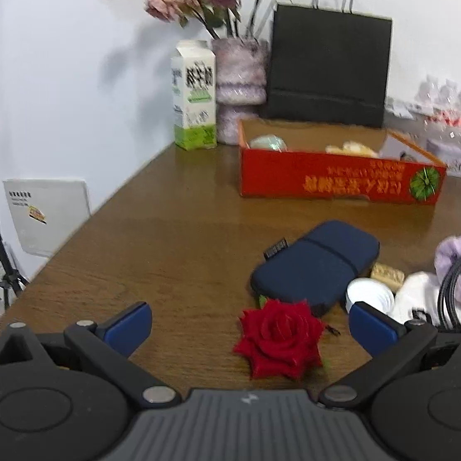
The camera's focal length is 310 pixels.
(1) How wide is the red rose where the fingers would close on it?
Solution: The red rose: about 51 mm.
